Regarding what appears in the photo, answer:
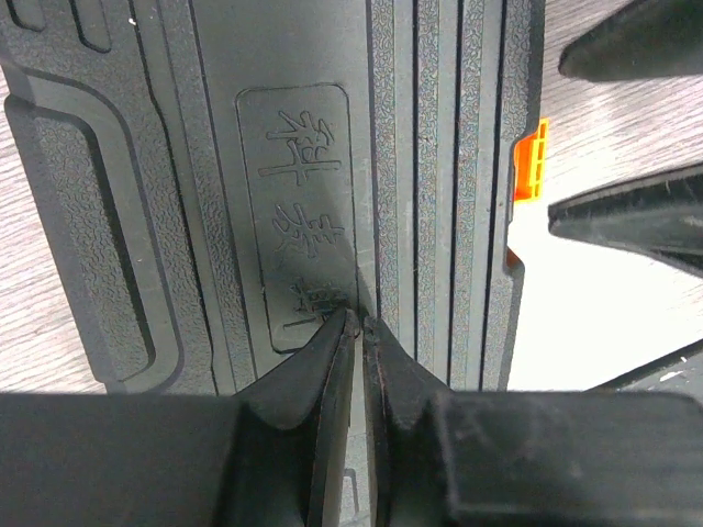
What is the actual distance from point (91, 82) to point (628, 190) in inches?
5.31

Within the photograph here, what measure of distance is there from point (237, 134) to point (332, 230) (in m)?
0.036

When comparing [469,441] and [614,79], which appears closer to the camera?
[469,441]

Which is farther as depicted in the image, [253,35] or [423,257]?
[423,257]

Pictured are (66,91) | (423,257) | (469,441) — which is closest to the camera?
(469,441)

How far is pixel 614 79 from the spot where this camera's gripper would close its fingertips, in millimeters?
121

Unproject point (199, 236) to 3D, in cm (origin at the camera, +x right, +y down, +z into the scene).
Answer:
(-4.1, -0.7, 12.8)

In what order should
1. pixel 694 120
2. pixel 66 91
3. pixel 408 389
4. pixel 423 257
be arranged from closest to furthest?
1. pixel 408 389
2. pixel 66 91
3. pixel 423 257
4. pixel 694 120

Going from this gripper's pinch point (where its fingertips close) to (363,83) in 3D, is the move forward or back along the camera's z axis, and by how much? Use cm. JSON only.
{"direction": "back", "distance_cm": 2.9}

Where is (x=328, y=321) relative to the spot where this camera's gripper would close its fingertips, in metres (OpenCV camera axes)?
(-0.006, -0.003, -0.019)

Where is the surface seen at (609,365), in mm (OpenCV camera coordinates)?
(151, 60, 274)

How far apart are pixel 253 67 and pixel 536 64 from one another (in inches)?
2.96

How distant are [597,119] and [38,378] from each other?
0.271 metres

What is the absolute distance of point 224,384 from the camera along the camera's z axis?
147 mm

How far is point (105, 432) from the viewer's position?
33 millimetres

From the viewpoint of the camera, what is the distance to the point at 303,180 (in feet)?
0.417

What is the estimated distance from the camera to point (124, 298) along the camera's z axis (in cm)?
12.9

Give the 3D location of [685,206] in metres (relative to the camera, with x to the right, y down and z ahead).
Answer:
(0.080, -0.013, 0.111)

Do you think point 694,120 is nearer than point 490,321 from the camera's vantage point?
No

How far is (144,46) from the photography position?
0.109m

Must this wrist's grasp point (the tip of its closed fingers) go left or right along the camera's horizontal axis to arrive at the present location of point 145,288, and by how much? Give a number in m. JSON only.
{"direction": "left", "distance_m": 0.056}

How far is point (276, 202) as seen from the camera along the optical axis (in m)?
0.128

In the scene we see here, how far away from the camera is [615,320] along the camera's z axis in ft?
0.856

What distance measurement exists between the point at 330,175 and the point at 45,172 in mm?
69

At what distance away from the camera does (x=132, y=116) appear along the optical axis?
0.113 meters

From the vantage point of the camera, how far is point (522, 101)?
130 millimetres

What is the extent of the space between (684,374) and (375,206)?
10.61 inches
